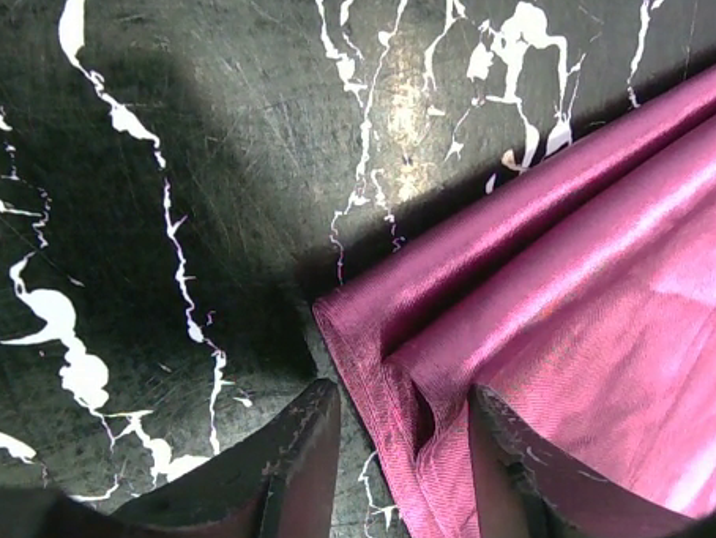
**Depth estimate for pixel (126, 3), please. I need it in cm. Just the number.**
10.9

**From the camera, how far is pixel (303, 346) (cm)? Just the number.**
15.0

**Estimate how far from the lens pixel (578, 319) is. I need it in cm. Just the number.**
18.8

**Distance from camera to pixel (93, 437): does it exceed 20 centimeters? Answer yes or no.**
No

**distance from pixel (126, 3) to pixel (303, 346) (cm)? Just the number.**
7.9

